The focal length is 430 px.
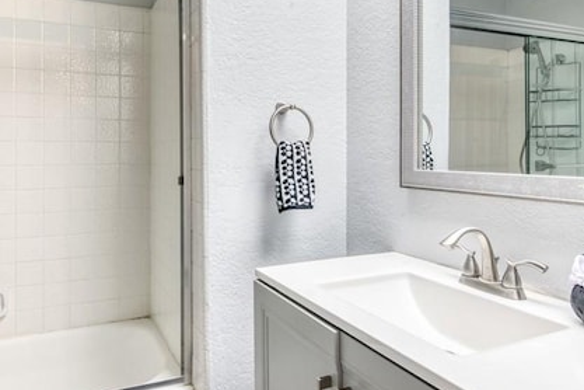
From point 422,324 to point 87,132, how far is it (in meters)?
1.89

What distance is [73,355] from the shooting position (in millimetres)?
2172

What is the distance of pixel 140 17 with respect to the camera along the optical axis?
2258mm

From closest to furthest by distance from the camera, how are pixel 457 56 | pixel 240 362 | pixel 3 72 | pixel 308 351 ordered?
pixel 308 351 → pixel 457 56 → pixel 240 362 → pixel 3 72

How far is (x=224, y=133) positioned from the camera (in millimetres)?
1460

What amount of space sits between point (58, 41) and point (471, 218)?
6.84 ft

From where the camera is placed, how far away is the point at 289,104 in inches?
61.3

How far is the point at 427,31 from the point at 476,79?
0.23m

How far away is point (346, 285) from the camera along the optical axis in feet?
3.81

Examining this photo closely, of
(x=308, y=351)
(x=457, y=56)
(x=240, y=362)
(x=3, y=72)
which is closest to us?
(x=308, y=351)

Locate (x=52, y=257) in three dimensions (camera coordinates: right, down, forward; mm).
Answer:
(-1251, 323, 2177)

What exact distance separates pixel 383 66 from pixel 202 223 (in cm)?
82

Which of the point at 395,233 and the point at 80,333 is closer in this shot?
the point at 395,233

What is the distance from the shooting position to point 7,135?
6.64 ft

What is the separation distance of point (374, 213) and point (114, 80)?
5.22 ft

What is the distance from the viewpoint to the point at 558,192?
39.1 inches

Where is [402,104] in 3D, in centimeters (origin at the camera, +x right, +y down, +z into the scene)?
(35, -29, 139)

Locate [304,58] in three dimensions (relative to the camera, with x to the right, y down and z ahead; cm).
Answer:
(4, -51, 158)

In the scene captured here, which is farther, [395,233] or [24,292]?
[24,292]

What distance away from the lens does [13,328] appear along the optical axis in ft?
6.93

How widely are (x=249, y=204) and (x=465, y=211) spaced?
690 millimetres

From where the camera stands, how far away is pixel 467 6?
1.22 m
